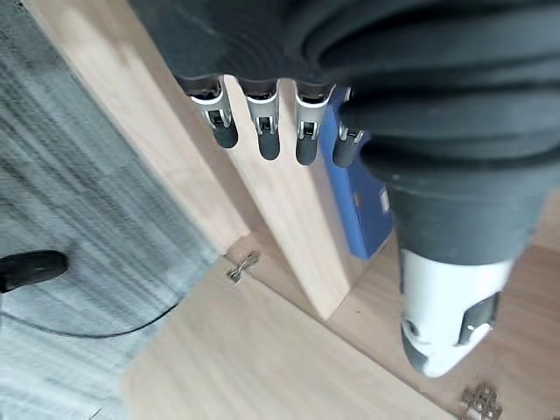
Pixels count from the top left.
[INFO] point (364, 269) distance to camera: 58.4 cm.
[INFO] farther object (point (199, 269) | point (372, 341)): Point (199, 269).
[INFO] dist point (220, 360) to point (364, 269): 36.6 cm.
